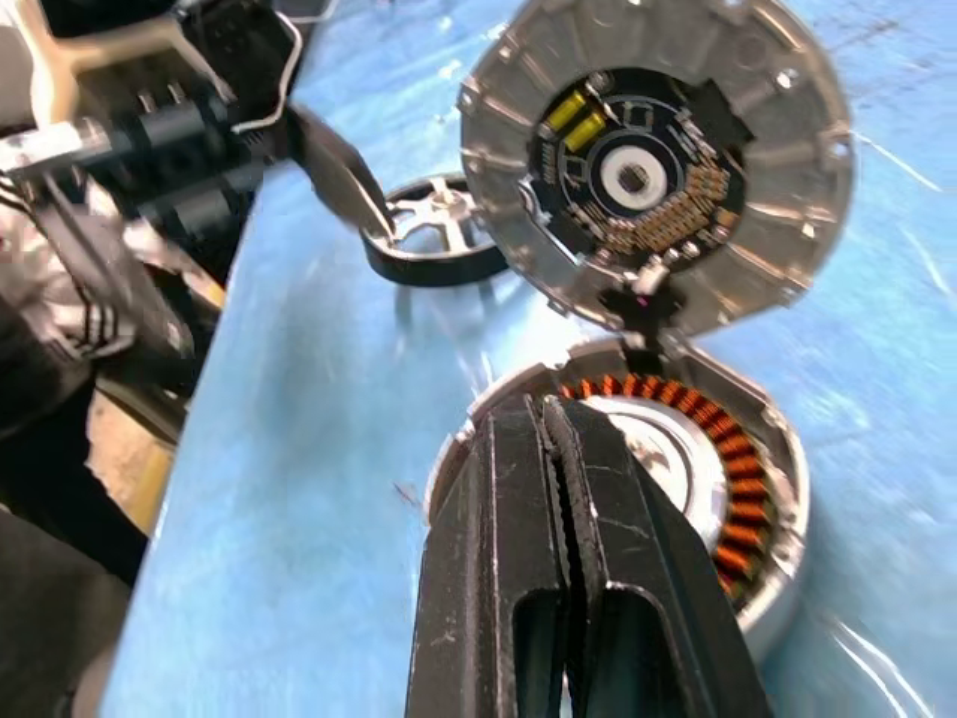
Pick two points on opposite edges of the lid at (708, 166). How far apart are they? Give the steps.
Actual size: about 8.5 cm
Endpoints: (464, 166), (851, 166)
Size in the image = 851 - 464 = 387 px
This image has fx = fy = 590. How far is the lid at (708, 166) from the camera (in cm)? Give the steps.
Distance from the camera = focal length * actual size / size in the image = 590 * 8.5 / 387 = 13.0 cm
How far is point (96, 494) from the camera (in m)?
1.00
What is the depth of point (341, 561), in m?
0.20
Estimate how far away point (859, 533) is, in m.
0.14
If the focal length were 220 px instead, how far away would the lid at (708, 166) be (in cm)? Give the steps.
Distance from the camera = focal length * actual size / size in the image = 220 * 8.5 / 387 = 4.8 cm
